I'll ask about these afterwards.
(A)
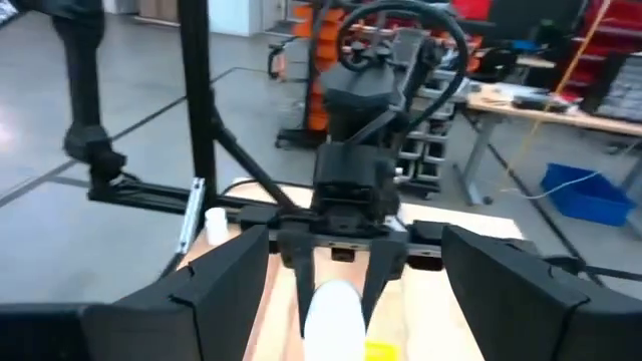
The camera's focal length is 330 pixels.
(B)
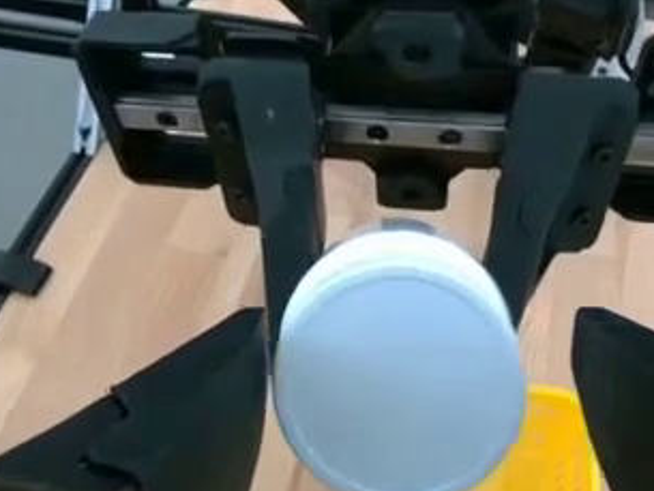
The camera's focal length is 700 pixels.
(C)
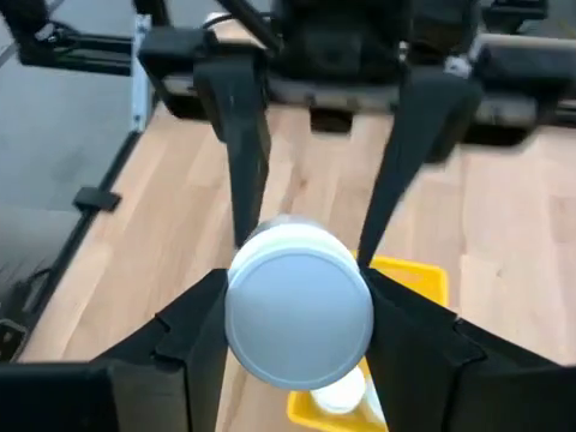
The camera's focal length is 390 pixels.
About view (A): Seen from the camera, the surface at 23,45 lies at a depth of 433 cm.
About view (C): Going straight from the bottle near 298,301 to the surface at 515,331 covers 37 cm.
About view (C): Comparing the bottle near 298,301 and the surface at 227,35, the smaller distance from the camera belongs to the bottle near 298,301.
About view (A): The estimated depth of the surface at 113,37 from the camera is 534 cm.
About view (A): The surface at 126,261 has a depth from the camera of 159 cm.
